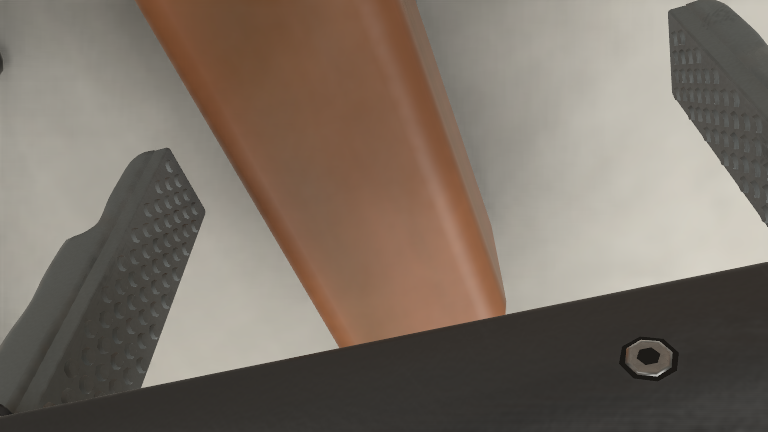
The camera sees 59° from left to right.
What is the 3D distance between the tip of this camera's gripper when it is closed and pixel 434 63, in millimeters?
30

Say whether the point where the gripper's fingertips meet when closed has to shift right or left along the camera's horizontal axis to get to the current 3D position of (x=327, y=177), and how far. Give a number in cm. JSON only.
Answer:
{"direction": "left", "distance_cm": 1.9}

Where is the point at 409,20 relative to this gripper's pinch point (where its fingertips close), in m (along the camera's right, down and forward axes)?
(-0.001, -0.020, -0.010)

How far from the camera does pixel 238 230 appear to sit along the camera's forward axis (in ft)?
0.74

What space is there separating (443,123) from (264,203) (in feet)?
0.15

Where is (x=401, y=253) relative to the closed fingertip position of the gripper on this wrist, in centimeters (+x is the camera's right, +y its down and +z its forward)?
(-0.2, 3.1, 1.5)

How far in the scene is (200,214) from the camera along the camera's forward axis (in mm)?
163

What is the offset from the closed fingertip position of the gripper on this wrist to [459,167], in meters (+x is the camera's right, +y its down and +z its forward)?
(0.012, 0.010, 0.009)

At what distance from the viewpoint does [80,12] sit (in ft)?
0.59

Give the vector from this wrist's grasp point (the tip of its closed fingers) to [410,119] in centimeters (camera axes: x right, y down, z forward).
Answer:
(-0.1, 0.1, -0.7)

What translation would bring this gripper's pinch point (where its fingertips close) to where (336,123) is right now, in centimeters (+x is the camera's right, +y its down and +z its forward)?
(-1.7, 0.2, -0.7)

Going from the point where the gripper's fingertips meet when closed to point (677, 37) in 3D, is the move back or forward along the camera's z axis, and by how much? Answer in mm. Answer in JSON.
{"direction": "back", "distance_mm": 21}

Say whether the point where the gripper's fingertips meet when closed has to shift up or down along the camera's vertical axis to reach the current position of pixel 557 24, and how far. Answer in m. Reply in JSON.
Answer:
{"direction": "up", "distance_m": 0.030}

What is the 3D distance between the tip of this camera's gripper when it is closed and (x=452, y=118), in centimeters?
3.3

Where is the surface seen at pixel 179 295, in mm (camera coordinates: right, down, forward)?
(-74, 29, 244)

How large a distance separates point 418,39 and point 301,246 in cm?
5.6

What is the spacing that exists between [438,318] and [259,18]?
91mm

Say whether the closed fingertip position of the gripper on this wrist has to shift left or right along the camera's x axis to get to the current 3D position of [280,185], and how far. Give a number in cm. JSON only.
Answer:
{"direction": "left", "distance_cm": 3.0}

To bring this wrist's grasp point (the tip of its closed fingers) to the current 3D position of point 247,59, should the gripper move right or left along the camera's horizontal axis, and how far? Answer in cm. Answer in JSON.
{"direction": "left", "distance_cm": 3.4}

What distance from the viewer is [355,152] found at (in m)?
0.15
